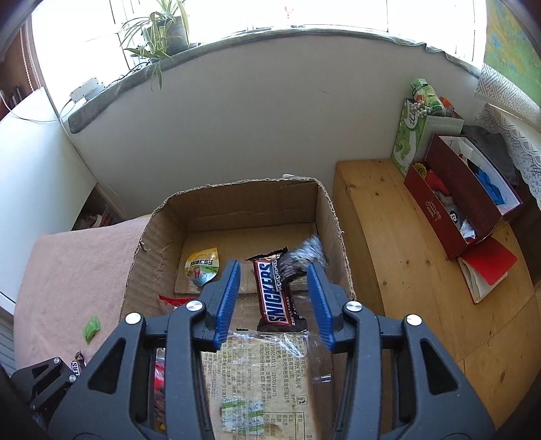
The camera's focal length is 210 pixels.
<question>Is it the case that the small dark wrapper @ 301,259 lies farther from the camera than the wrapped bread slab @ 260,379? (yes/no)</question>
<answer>yes</answer>
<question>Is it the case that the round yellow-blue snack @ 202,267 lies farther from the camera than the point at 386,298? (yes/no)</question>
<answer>no</answer>
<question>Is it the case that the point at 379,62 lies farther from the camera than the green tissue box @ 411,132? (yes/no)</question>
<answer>no</answer>
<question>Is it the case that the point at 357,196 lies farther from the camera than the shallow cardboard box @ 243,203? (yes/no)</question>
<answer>yes</answer>
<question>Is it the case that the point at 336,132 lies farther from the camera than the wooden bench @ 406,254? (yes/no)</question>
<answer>yes</answer>
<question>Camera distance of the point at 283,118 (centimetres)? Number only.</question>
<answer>55.0</answer>
